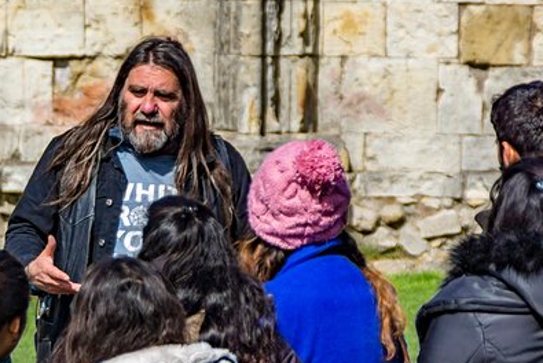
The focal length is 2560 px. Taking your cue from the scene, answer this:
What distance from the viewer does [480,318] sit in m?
6.43

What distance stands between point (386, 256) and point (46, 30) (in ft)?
10.2

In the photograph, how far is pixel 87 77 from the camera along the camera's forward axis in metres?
19.4

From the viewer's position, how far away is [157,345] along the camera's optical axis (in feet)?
20.0

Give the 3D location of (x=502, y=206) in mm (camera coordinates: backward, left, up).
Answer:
(-6828, -616, -68)

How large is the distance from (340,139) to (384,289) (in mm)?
11902

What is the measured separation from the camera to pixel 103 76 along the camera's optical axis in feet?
63.5

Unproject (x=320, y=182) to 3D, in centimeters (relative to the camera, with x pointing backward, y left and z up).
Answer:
(-747, -14, 0)

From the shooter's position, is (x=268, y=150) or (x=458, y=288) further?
(x=268, y=150)

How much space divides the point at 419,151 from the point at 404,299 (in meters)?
2.11

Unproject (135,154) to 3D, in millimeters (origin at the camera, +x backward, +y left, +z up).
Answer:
(-8892, 473, 93)

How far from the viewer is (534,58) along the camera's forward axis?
19.6 metres

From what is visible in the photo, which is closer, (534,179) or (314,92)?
(534,179)

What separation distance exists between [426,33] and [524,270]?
13.1 metres

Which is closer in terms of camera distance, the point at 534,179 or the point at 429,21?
the point at 534,179

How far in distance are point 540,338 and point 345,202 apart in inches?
52.3

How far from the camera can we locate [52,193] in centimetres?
882

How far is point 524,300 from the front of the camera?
6438 millimetres

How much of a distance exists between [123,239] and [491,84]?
1114cm

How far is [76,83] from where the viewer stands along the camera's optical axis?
19.4 metres

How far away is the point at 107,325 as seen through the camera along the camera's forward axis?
6.09 meters
